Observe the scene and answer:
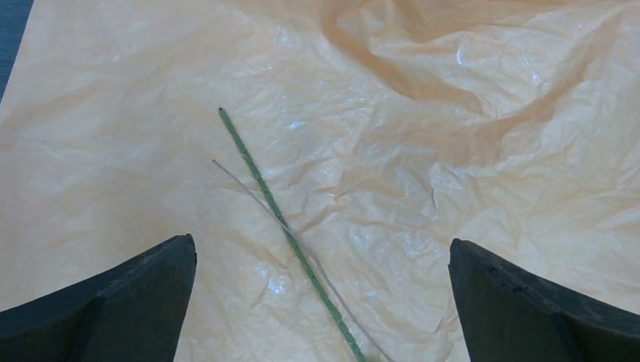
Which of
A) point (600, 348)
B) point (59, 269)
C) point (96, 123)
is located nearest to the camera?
point (600, 348)

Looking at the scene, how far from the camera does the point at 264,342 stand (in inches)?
12.81

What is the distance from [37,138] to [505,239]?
37.3 centimetres

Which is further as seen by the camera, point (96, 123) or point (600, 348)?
point (96, 123)

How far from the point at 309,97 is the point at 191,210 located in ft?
0.430

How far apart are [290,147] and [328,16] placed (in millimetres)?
107

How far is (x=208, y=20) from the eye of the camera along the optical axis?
1.182 feet

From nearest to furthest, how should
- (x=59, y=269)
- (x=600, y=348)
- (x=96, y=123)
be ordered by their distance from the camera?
(x=600, y=348), (x=59, y=269), (x=96, y=123)

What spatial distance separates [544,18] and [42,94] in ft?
1.252

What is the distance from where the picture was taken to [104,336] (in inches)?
3.52

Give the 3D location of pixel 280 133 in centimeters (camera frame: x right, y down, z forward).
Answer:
(-3.2, -3.8, 35.7)

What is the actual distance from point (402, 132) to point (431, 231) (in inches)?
3.32

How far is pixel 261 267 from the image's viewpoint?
0.337 meters

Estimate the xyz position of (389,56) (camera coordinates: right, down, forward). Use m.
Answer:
(0.054, -0.096, 0.339)

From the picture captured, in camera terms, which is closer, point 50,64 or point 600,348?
point 600,348

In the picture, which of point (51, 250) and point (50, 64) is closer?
point (51, 250)

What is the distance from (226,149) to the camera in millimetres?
350

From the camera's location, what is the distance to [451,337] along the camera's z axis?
0.344m

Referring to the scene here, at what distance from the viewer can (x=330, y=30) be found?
35.3 cm

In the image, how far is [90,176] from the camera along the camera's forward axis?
331mm

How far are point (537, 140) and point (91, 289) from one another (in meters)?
0.324

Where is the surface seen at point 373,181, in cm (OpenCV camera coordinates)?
(4.4, 0.0, 35.4)

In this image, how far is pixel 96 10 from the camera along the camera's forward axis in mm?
348
